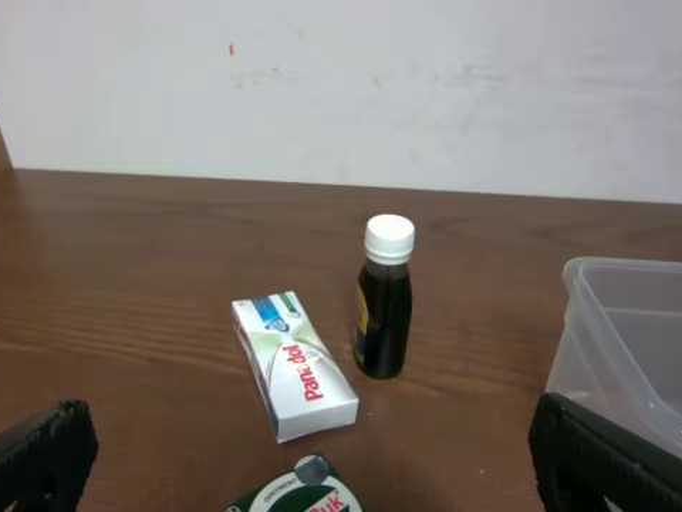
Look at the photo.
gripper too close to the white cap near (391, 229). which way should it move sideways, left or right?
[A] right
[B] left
B
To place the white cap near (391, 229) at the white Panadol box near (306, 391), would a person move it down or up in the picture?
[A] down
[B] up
A
